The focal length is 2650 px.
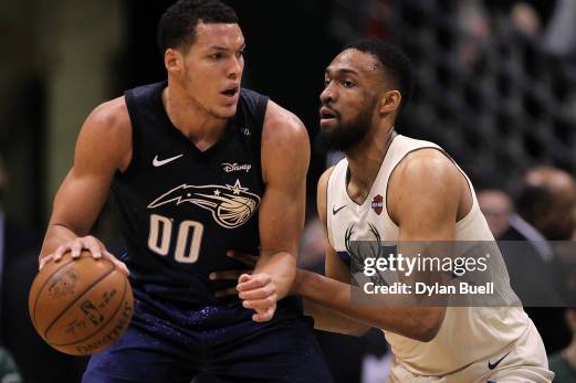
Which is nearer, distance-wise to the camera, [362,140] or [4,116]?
[362,140]

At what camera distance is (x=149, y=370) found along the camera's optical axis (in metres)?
11.2

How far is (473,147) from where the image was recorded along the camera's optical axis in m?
24.1

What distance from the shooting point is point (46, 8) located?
27960 millimetres

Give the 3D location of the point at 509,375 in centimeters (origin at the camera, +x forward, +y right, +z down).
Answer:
(1107, 92, 77)

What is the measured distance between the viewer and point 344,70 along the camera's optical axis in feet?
37.9

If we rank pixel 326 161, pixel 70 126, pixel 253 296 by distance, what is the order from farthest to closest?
pixel 70 126 → pixel 326 161 → pixel 253 296

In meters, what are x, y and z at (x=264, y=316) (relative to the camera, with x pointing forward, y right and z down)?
(10.36, -0.09, 0.49)

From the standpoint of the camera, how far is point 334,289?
11.2m

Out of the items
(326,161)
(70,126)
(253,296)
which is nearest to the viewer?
(253,296)

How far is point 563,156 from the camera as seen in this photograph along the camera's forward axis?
75.2 ft

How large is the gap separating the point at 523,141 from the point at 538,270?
9121 mm

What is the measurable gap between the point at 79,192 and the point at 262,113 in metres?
0.94

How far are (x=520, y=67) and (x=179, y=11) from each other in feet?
40.1

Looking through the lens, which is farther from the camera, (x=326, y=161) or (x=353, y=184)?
(x=326, y=161)

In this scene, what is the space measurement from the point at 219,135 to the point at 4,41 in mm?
17538

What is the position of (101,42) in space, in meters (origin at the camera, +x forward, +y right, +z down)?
(27.54, -1.94, -1.55)

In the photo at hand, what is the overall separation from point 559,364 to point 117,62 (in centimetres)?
1341

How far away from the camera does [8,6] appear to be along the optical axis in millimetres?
28632

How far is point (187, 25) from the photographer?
1131 centimetres

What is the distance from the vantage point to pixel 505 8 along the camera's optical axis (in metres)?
23.8

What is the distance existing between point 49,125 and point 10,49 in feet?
4.66

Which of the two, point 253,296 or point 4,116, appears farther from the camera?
point 4,116
